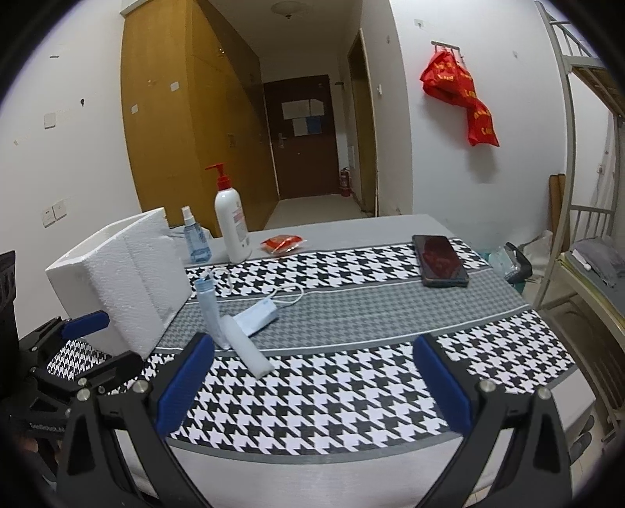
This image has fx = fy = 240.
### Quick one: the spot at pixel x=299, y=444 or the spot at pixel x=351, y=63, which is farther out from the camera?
spot at pixel x=351, y=63

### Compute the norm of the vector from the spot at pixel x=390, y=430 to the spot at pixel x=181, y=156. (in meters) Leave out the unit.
1.659

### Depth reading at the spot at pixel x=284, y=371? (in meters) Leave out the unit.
0.237

